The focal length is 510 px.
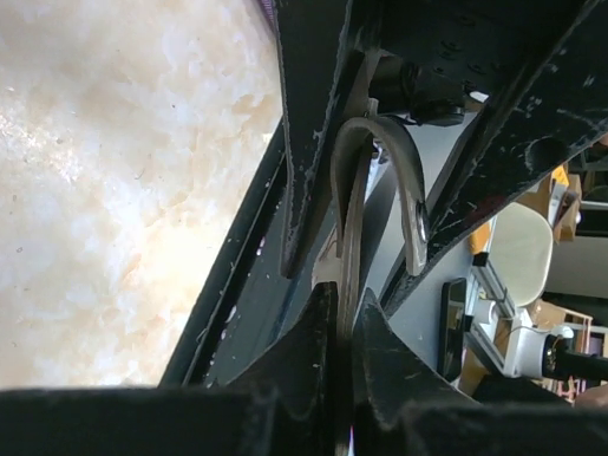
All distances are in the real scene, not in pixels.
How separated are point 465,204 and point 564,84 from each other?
0.133 feet

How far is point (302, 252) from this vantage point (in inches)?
6.15

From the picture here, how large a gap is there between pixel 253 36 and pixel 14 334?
28.6 centimetres

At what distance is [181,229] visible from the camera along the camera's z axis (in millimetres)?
385

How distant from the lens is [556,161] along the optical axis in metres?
0.105

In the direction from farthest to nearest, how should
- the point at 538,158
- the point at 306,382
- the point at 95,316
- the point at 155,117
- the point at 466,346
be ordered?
the point at 466,346 > the point at 155,117 > the point at 95,316 > the point at 538,158 > the point at 306,382

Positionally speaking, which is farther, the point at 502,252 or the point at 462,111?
the point at 502,252

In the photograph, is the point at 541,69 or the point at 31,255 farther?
the point at 31,255

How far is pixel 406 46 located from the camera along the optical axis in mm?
137

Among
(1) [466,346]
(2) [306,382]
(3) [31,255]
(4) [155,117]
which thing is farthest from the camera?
(1) [466,346]

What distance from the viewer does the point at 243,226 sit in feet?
1.437

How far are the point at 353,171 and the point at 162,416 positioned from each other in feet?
0.349

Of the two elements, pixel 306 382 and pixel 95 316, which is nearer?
pixel 306 382

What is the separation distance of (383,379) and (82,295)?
28.9 centimetres

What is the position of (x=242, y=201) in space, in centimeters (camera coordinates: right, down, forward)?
(-5.1, -2.2, 43.6)

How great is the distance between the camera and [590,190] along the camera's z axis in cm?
473.6

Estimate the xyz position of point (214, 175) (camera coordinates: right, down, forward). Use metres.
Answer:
(-0.069, -0.041, 0.408)

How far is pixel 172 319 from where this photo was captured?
38.2 centimetres

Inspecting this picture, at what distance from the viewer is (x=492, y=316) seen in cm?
100.4

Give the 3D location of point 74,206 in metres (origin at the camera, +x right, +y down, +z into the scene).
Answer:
(-0.138, -0.013, 0.318)

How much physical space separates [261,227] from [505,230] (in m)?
1.195

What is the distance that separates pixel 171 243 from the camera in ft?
1.242

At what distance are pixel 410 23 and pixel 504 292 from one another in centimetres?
96.6
